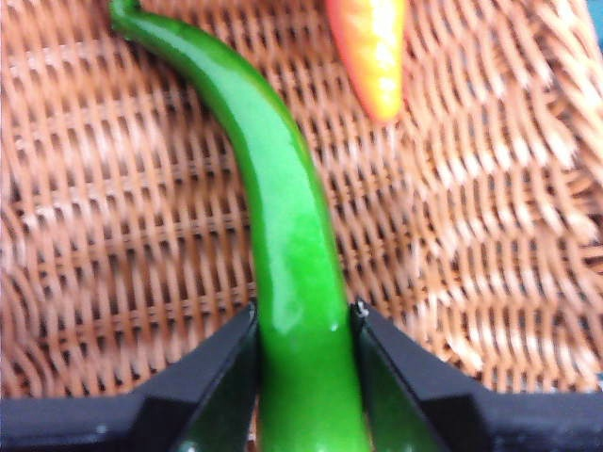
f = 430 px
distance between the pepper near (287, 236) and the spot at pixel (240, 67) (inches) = 2.1
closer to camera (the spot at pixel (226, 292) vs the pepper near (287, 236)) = pepper near (287, 236)
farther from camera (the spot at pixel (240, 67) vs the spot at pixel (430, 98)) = spot at pixel (430, 98)
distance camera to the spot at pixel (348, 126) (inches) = 6.2
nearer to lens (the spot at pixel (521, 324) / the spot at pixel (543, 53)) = spot at pixel (543, 53)
